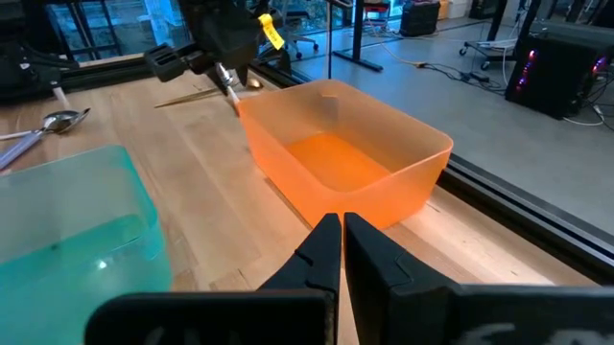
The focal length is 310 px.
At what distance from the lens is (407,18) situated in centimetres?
396.4

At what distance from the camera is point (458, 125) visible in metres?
2.21

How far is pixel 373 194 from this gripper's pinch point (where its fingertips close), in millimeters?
118

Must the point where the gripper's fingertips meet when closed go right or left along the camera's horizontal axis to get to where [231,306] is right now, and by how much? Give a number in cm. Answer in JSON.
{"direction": "left", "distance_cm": 2.0}

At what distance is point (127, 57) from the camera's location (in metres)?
0.64

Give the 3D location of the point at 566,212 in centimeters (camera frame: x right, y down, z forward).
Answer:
(122.2, 18.9, 148.8)

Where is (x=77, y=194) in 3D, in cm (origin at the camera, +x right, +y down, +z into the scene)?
(-19.6, 1.7, 25.6)

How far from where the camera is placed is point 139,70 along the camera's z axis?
57.9 centimetres

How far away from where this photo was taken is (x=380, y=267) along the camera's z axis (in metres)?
0.07

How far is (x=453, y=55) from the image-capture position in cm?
353.3

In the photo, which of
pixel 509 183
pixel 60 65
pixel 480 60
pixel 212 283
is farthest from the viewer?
pixel 480 60

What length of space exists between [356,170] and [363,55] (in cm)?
349.2

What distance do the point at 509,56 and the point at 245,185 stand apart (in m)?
3.55

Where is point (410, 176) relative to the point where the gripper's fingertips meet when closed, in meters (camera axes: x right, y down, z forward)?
(0.064, -0.016, 0.129)

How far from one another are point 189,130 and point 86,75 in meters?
0.30

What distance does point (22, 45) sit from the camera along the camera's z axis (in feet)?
1.60

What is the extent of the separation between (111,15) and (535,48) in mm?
3681

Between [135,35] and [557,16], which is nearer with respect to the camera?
[557,16]

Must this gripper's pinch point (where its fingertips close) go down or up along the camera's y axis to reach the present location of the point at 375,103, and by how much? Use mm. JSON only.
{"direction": "up", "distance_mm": 93}

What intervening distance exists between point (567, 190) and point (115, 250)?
2.05 meters

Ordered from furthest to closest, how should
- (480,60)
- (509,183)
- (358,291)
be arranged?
(480,60) > (509,183) > (358,291)

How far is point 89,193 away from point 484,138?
2243 mm

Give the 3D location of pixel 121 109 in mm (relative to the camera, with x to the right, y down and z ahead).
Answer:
(-292, -97, 471)

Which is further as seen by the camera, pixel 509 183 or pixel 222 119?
pixel 509 183

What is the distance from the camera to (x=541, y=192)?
5.288 ft

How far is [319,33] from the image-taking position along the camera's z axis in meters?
3.67

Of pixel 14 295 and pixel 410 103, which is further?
pixel 410 103
